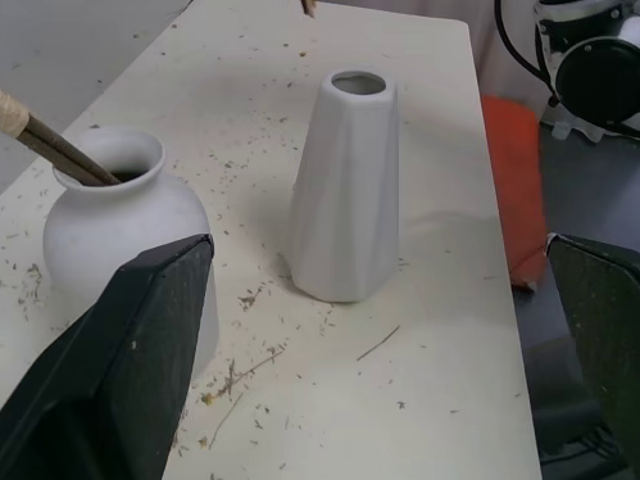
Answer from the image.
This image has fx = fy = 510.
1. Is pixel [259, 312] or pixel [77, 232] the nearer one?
Pixel [77, 232].
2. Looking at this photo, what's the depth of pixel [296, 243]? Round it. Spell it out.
Thirty-two centimetres.
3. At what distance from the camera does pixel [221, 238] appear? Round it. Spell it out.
Thirty-seven centimetres.
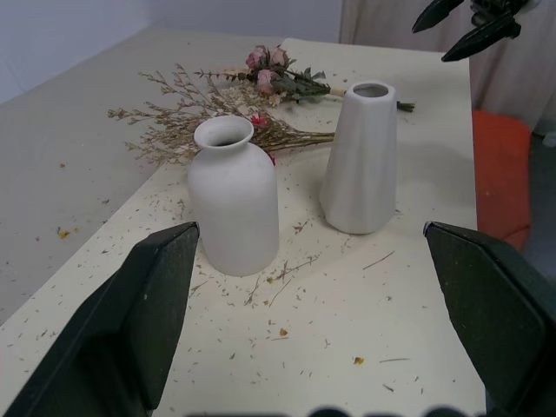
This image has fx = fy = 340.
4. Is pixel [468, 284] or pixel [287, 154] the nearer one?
Pixel [468, 284].
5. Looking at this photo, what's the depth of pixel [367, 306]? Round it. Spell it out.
Thirty centimetres.
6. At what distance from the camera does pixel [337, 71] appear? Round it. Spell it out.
Sixty-five centimetres.
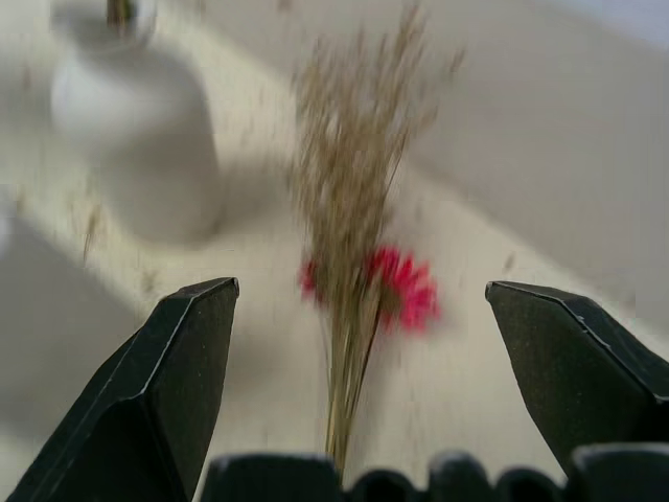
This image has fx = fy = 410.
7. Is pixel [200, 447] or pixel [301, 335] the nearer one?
Pixel [200, 447].
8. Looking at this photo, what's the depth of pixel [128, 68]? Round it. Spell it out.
Nineteen centimetres.
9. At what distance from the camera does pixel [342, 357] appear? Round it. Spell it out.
Twenty-five centimetres.
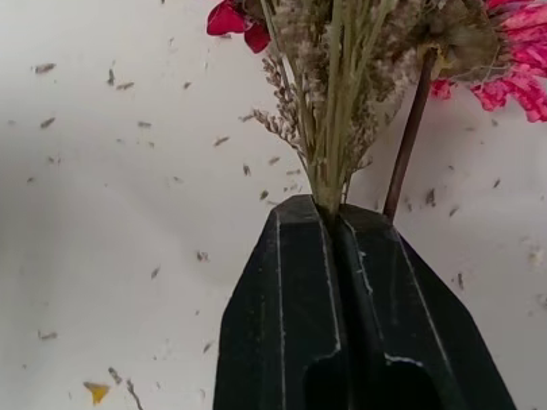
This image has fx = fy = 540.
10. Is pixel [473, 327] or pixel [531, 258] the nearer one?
Pixel [473, 327].
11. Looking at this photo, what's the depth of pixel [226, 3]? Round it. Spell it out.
Ten centimetres.
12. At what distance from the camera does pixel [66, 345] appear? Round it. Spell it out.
Thirteen centimetres.
